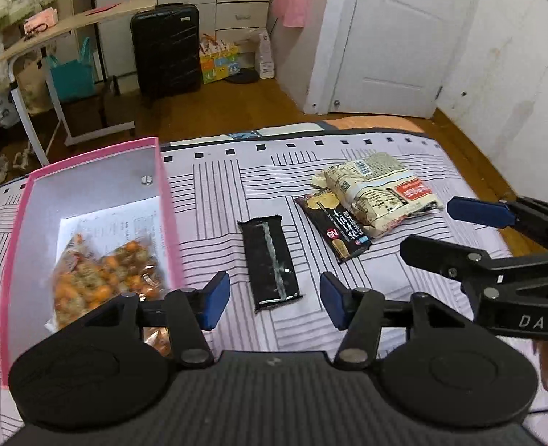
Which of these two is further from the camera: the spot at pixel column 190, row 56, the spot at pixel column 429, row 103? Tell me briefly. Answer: the spot at pixel column 429, row 103
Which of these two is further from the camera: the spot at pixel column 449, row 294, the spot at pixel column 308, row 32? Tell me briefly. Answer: the spot at pixel column 308, row 32
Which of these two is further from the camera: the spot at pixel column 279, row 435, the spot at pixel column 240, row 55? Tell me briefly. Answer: the spot at pixel column 240, row 55
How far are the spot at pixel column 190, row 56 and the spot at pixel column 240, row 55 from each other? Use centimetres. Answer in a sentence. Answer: It comes to 40cm.
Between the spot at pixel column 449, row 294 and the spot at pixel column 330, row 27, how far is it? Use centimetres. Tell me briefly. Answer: Roughly 115cm in a straight line.
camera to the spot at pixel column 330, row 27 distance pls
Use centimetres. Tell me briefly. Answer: Approximately 95cm.
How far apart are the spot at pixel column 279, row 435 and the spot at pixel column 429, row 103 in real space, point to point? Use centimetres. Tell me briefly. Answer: Just about 190cm.
